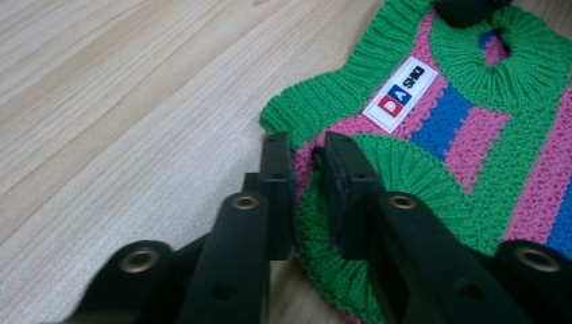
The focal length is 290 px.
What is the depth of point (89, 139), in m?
0.12
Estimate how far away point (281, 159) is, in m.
0.09
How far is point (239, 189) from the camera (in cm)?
11.1
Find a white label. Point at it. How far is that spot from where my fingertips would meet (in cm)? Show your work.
Where the fingertips would meet: at (312, 167), depth ≈ 11.2 cm
White label: at (399, 93), depth ≈ 12.3 cm
Forward = object depth - fingertip depth = 12.3 - 11.2 = 1.1 cm
Right of the fingertips ≈ 3.8 cm
Down from the fingertips ≈ -3.1 cm
Straight-line distance = sqrt(forward^2 + right^2 + down^2) = sqrt(1.1^2 + 3.8^2 + (-3.1)^2) = 5.0 cm
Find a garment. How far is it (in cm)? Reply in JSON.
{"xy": [475, 153], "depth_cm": 11.5}
